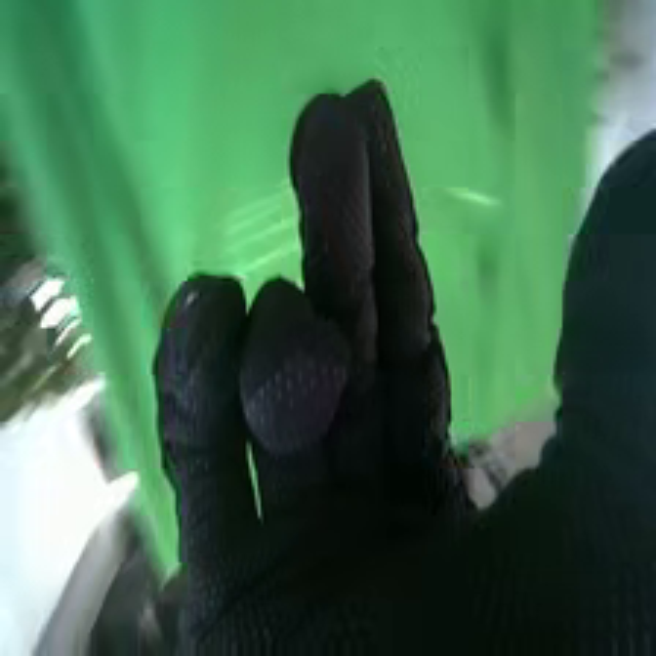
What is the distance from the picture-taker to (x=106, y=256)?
1185 millimetres

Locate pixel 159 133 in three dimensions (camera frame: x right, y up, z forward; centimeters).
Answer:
(-59.4, 37.5, 113.8)

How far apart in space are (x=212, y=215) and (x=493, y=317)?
1.10m

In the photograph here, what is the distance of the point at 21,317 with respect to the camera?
2.34 m

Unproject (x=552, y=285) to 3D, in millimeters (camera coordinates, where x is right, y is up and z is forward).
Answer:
(836, 86, 1244)

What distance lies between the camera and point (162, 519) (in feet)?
4.51

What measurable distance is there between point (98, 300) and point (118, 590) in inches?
113.92

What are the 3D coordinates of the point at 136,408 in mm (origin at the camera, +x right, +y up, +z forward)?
(-766, -182, 1292)

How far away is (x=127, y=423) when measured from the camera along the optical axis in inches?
50.99

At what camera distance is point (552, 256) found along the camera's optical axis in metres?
1.22

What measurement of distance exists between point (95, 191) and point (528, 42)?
1527mm

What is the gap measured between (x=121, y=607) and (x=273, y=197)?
128.52 inches

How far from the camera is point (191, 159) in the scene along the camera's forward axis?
1.16m

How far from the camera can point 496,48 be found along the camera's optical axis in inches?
44.31

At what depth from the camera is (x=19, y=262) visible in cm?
229.8

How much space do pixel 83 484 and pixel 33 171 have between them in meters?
2.73

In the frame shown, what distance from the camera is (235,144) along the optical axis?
115.0 cm

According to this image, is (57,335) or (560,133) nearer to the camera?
(560,133)

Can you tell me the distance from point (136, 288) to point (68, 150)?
12.82 inches

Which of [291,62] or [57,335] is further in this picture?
[57,335]
